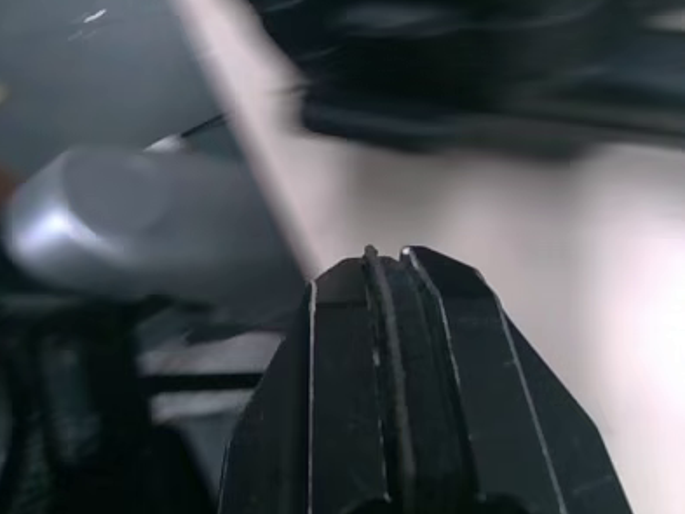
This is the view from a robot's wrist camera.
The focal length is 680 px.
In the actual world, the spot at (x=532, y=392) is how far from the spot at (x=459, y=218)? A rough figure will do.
~8 cm.
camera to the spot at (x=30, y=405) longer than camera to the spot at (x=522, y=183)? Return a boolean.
True
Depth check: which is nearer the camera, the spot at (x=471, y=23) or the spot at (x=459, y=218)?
The spot at (x=471, y=23).
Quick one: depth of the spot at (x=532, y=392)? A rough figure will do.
~7 cm.
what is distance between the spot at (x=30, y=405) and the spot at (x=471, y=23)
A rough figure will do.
~24 cm.
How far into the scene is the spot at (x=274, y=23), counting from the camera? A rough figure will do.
~12 cm.
